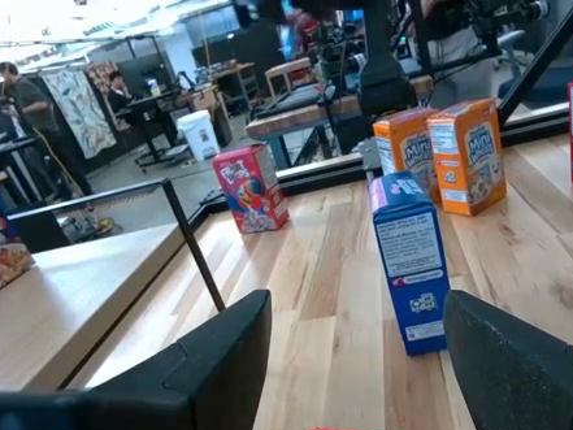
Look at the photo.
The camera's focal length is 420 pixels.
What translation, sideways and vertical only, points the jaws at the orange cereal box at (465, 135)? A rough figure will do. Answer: right: 15 cm; up: 0 cm
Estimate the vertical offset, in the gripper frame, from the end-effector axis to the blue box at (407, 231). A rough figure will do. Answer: down: 4 cm
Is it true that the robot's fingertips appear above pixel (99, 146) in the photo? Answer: no
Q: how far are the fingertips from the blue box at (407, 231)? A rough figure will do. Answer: ~18 cm
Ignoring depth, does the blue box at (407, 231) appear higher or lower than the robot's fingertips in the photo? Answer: higher
